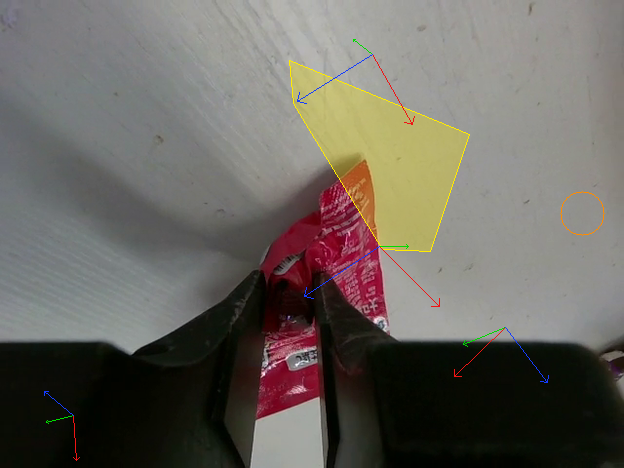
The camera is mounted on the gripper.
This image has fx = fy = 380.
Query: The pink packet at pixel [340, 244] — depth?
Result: 5.8 inches
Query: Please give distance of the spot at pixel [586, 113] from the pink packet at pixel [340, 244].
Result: 5.1 inches
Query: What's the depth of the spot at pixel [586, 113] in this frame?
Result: 6.7 inches
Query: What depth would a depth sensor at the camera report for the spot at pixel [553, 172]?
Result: 7.3 inches
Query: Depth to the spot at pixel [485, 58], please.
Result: 5.4 inches
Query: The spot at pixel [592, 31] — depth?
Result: 5.7 inches
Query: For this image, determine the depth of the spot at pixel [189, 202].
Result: 5.3 inches
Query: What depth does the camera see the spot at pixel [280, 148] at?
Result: 5.2 inches
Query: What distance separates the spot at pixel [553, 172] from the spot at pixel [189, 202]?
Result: 6.8 inches
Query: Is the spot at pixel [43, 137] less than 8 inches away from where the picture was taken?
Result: Yes
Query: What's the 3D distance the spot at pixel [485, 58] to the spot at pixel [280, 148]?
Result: 3.2 inches
